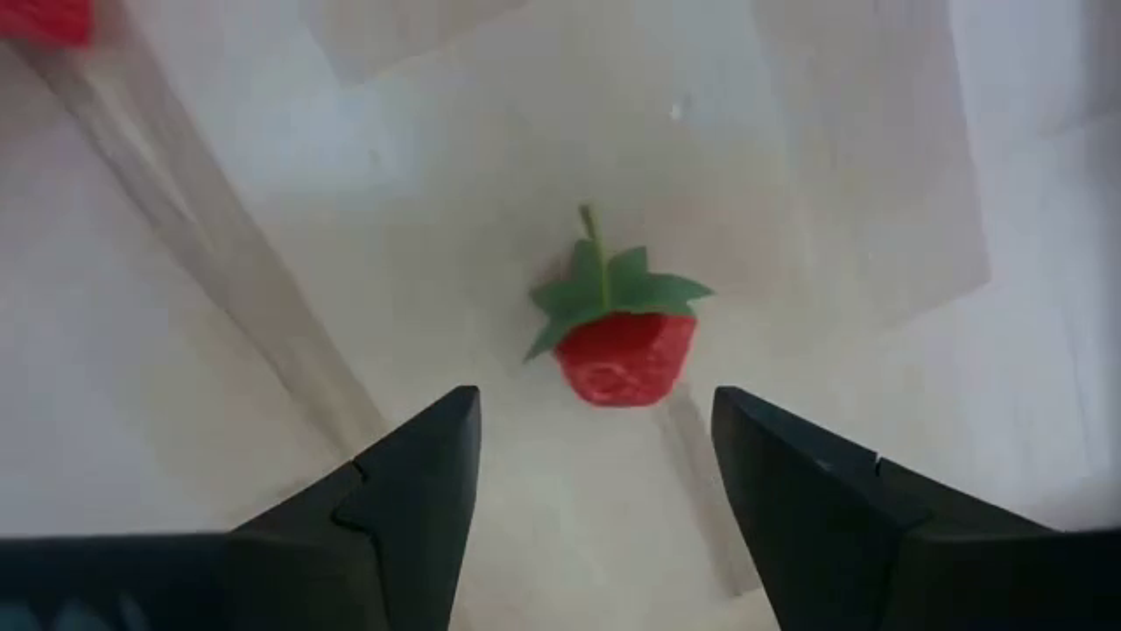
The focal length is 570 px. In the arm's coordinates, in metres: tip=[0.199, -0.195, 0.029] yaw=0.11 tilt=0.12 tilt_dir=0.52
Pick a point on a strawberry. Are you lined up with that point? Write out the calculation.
Strawberry: pixel (617, 335)
Going straight down, the gripper lands at: (600, 379)
Gap right in the picture ≈ 0.004 m
Gap up in the picture ≈ 0.009 m
Picture right, in the arm's axes = (cos(yaw), sin(yaw)) = (cos(0.11), sin(0.11)) = (0.994, 0.110)
Picture up, in the arm's axes = (-sin(yaw), cos(yaw)) = (-0.110, 0.994)
Move = gap right × picture right + gap up × picture up = 0.004 × (0.994, 0.110) + 0.009 × (-0.110, 0.994) = (0.003, 0.009) m
Target = tip + move = (0.199, -0.195) + (0.003, 0.009) = (0.202, -0.186) m
Distance to move = √(0.003² + 0.009²) = 0.009 m
Lined up (within 0.02 m)? 0.009 < 0.02, so yes
